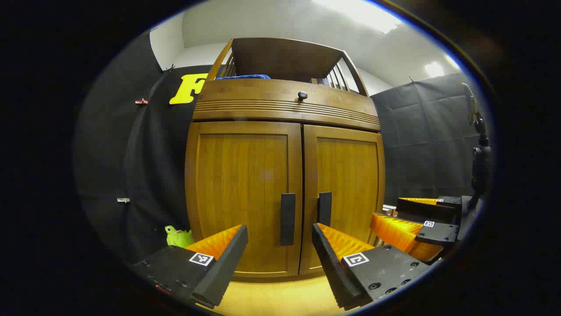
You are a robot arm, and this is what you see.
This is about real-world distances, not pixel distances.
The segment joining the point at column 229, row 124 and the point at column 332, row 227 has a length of 40 centimetres.
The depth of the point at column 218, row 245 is 9 centimetres.
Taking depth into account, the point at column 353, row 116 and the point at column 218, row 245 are 45 centimetres apart.
